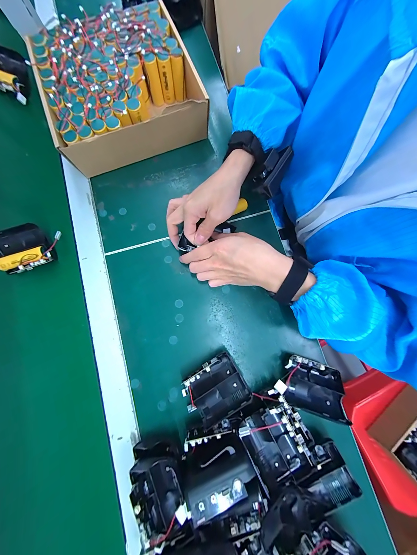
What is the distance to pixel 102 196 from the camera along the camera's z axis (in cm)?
34.1

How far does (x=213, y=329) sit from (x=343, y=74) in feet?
1.13

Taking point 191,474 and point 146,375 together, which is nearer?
point 191,474

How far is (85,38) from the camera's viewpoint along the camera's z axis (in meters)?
0.29

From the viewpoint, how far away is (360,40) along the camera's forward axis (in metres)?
0.17

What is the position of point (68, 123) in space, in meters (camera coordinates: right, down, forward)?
(-0.208, -0.231, 0.273)

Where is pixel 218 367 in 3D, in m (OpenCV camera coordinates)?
(0.015, 0.131, 0.303)

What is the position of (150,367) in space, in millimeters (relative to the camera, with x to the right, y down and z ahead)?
(-91, 138, 314)

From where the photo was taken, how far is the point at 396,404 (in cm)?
56.5

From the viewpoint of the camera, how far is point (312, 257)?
0.31m

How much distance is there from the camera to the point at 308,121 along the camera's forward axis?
24.8cm

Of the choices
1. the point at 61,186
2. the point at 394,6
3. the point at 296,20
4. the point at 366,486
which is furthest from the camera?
the point at 61,186

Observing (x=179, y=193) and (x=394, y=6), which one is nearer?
(x=394, y=6)

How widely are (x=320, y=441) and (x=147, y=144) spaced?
51.7cm

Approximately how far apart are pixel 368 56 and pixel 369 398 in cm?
75.3

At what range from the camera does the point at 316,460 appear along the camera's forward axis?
0.27 meters

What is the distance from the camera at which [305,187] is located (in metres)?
0.28

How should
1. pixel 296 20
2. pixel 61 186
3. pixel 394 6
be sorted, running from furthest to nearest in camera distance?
pixel 61 186 → pixel 296 20 → pixel 394 6

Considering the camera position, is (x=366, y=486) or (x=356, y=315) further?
(x=366, y=486)

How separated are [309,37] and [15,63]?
1.707ft

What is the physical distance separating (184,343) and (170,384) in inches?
2.52

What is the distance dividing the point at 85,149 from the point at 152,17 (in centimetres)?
25.5

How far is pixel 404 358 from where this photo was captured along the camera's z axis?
229 millimetres
